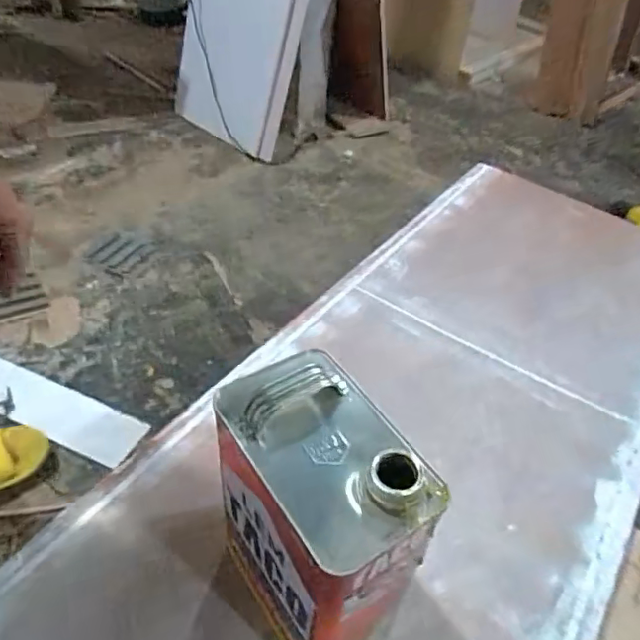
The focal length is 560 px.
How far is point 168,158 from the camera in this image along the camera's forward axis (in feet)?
6.540

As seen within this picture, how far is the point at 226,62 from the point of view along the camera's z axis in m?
2.035

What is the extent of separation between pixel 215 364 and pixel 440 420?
73.8 cm

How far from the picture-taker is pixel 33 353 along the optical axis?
1296mm

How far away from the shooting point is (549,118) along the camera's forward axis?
2602 mm

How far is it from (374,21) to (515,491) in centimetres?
205.1

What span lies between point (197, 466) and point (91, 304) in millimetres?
896

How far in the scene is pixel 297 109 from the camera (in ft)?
7.273

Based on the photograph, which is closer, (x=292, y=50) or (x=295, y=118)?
(x=292, y=50)

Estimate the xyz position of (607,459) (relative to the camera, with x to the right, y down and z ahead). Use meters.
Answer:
(0.362, 0.175, 0.690)

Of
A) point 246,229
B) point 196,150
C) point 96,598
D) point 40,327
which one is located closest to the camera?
point 96,598

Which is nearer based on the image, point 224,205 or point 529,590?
point 529,590

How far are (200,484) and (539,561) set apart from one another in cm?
37.9

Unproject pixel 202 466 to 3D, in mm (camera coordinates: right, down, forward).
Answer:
(-135, 169, 647)

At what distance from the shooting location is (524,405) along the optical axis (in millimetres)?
748

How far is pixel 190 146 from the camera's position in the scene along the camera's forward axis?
2.027 m

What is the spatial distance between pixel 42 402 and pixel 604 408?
107.1 cm

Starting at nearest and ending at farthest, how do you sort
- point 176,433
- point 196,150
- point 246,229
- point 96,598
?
point 96,598 → point 176,433 → point 246,229 → point 196,150

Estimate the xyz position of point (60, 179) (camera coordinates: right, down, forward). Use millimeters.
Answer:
(-830, -450, 1836)

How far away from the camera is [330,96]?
2346 millimetres

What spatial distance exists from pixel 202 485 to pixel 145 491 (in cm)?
6.1

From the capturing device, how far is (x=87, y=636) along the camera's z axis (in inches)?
20.37

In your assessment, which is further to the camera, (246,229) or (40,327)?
(246,229)
